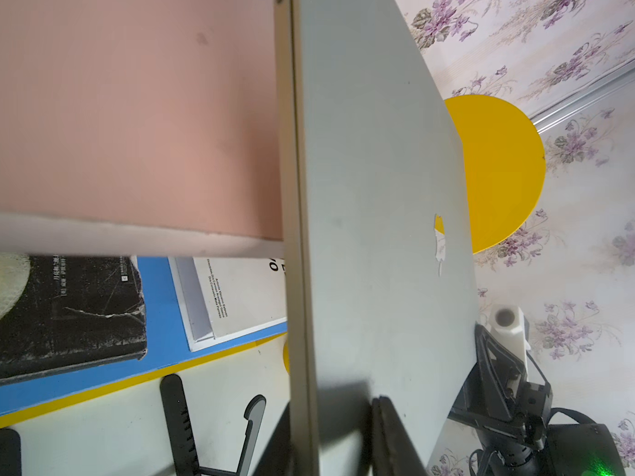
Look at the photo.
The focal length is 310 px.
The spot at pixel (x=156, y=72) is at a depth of 75mm.
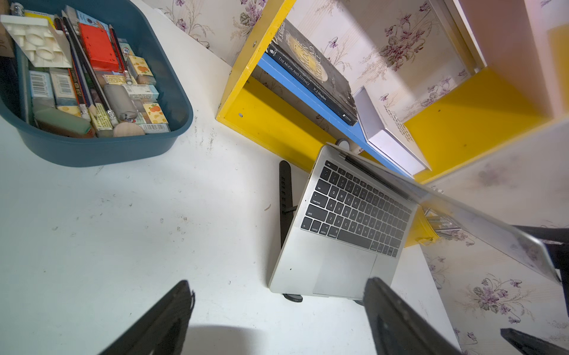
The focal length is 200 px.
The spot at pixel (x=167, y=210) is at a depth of 255mm.
